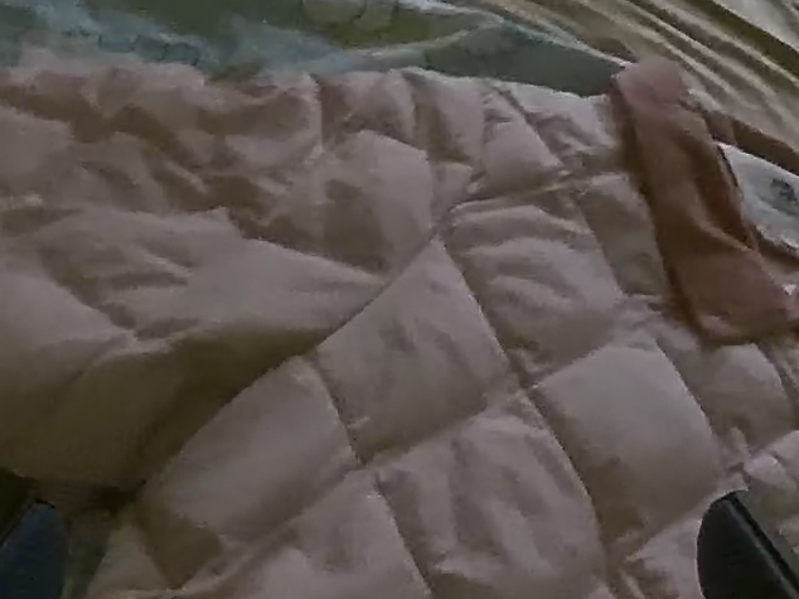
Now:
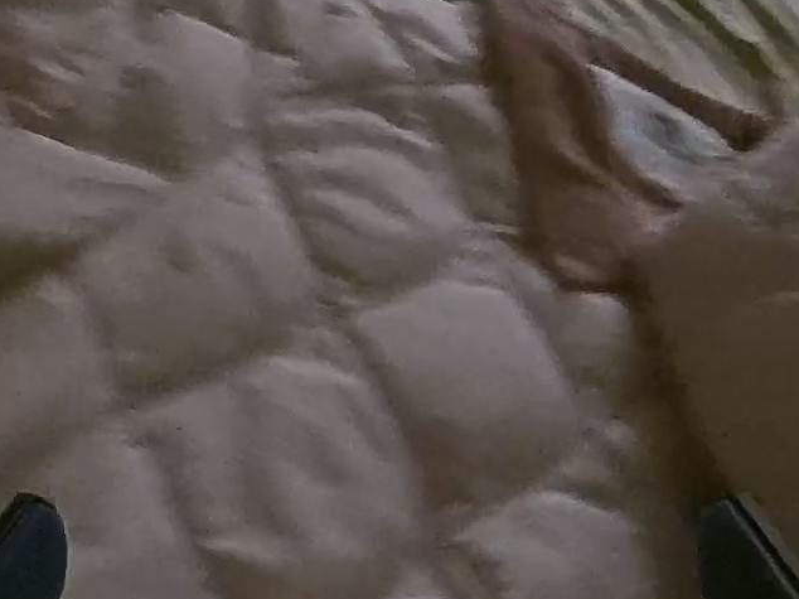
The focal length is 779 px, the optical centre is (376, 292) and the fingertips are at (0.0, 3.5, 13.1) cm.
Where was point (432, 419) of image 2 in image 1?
[604, 461]
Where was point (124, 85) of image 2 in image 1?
[329, 196]
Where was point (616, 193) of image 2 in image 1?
[748, 257]
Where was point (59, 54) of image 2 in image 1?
[271, 172]
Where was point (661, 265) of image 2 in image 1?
[790, 318]
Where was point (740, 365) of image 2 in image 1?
out of view
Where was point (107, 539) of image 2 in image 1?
[357, 566]
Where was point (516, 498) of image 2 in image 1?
[676, 524]
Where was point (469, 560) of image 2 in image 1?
[641, 575]
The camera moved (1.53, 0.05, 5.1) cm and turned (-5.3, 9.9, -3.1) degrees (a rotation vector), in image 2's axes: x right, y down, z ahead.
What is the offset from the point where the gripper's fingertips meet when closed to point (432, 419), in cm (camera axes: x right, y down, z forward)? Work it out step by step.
In image 1: (604, 461)
Lens distortion: too large to triangulate
Estimated depth: about 22.9 cm
Right of the camera = (x - centre x) * depth / focal length = (432 - 376) * 22.9 / 779 = 1.6 cm
Down from the camera = (y - centre y) * depth / focal length = (419 - 292) * 22.9 / 779 = 3.7 cm
From the fingertips = (right, down, depth) - fingertips = (1.6, 3.7, 22.9) - (0.0, 3.5, 13.1) = (1.6, 0.2, 9.8) cm
Would closing now pinch that exact spot? no
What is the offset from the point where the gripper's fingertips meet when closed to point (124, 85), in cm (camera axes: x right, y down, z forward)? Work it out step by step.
In image 1: (329, 196)
Lens distortion: too large to triangulate
Estimated depth: about 22.8 cm
Right of the camera: about -7.9 cm
Down from the camera: about -6.5 cm
From the fingertips = (right, down, depth) - fingertips = (-7.9, -6.5, 22.8) - (0.0, 3.5, 13.1) = (-7.9, -10.0, 9.7) cm
Would closing now pinch that exact spot? no
